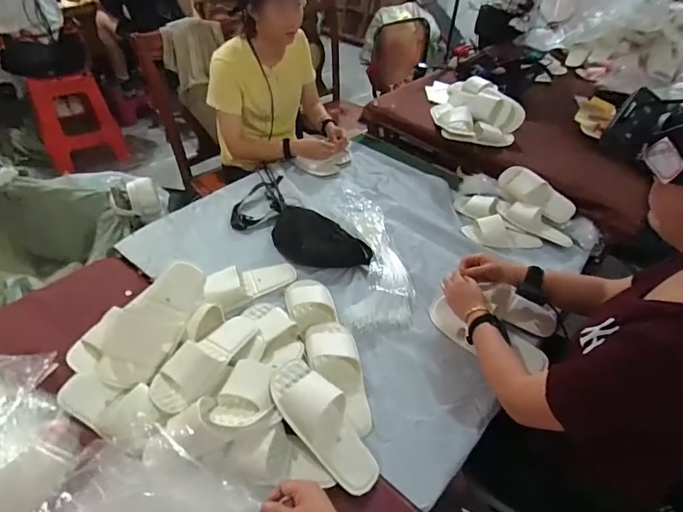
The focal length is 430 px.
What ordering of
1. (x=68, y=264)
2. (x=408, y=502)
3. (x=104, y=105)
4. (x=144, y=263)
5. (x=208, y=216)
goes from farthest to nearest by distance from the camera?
1. (x=104, y=105)
2. (x=68, y=264)
3. (x=208, y=216)
4. (x=144, y=263)
5. (x=408, y=502)

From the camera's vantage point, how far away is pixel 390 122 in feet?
4.721

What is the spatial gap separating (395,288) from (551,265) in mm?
419

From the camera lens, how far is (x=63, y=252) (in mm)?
1368

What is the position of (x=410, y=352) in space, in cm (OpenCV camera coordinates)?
(14.4, 20.2, 88.0)

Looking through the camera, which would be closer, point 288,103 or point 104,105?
point 288,103

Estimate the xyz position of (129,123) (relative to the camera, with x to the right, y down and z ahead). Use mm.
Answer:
(-1179, -739, 2450)

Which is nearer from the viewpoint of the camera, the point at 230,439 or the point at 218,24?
the point at 230,439

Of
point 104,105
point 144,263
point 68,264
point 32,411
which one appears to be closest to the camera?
point 32,411

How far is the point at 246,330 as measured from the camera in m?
0.882

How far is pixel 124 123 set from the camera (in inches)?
96.86

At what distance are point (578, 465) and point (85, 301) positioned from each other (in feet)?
3.554

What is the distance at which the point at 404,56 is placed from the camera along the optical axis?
205.0 centimetres

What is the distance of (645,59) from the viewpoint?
1.627 m

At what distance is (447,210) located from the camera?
3.910 ft

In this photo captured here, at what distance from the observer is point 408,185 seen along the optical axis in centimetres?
126.6

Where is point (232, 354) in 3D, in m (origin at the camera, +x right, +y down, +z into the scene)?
(-0.206, 0.187, 0.821)

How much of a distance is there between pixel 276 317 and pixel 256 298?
8.9 cm

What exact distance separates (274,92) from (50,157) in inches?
59.48

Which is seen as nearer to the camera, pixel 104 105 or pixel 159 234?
pixel 159 234

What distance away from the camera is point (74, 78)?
2025mm

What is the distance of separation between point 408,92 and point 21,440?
1407 mm

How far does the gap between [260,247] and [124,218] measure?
435 millimetres
